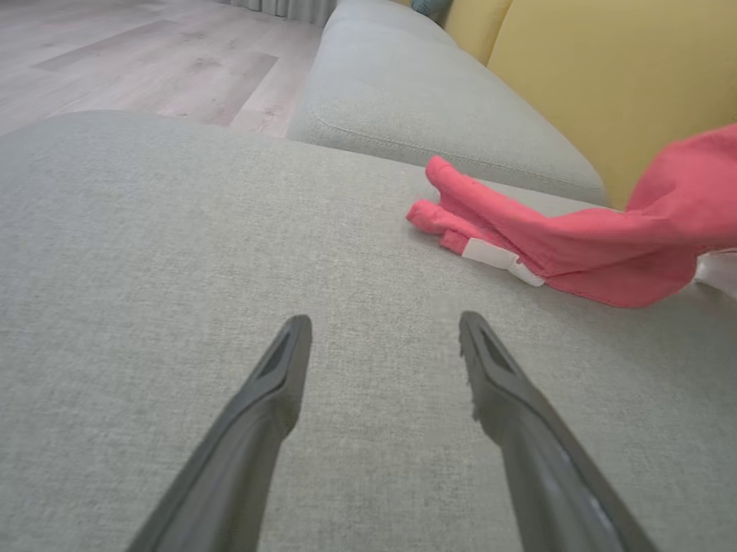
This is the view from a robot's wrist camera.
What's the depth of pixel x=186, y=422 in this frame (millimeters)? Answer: Around 149 mm.
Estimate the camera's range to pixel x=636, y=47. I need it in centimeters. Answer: Maybe 69.2 cm.
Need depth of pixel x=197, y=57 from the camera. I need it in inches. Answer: Around 71.0 in.
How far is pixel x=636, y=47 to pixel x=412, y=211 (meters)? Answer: Somewhere around 0.750 m.
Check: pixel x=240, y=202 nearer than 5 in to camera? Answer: No
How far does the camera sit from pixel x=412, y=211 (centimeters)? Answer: Close to 27.0 cm.
